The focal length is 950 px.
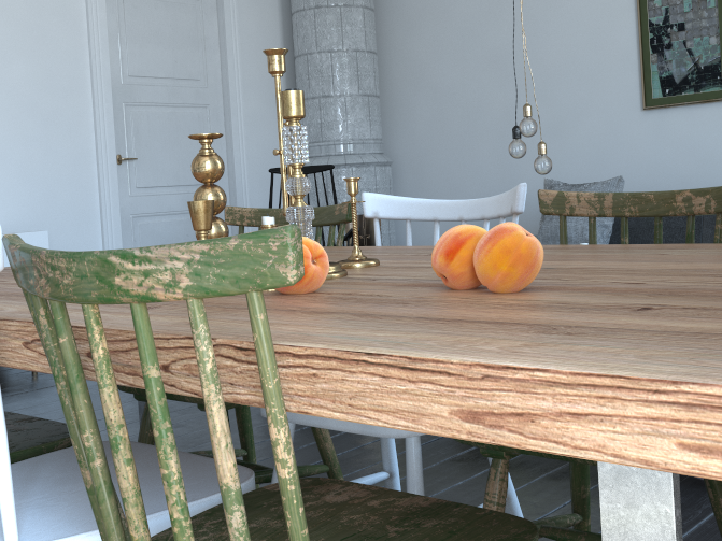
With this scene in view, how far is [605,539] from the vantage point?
95 cm

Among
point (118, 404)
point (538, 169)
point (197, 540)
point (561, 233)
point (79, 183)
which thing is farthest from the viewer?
point (79, 183)

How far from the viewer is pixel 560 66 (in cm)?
597

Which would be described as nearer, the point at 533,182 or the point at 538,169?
the point at 538,169

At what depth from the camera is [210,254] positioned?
807 mm

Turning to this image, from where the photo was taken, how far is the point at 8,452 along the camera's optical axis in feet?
3.90

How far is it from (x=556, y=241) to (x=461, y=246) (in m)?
4.21

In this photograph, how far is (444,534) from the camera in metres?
1.13

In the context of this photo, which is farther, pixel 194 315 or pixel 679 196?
pixel 679 196

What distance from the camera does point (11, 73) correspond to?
18.0 ft

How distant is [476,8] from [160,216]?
2.55 metres

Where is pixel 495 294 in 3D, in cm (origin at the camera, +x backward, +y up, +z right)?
(-116, -3, 17)

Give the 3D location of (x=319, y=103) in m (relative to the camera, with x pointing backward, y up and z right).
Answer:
(-6.64, 1.18, -0.29)

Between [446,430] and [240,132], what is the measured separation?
19.9ft

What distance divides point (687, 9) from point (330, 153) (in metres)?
2.57

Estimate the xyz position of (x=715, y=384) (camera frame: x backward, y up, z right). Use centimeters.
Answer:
(-59, -7, 22)

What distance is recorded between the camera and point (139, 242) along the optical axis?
619 centimetres

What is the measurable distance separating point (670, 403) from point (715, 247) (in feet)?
3.32

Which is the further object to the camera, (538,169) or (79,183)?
(79,183)

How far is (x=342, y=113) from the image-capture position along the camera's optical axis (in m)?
6.61

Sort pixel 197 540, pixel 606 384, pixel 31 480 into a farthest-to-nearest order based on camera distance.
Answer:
pixel 31 480
pixel 197 540
pixel 606 384

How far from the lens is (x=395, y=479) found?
2.19 meters

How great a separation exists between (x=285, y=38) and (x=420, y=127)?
121 centimetres
